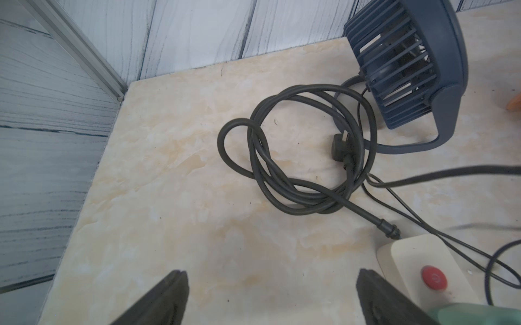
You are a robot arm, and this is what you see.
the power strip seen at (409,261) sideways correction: right: 11.7 cm
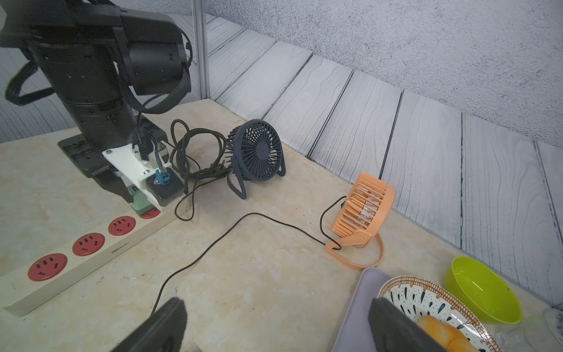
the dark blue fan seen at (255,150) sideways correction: left: 5.3 cm
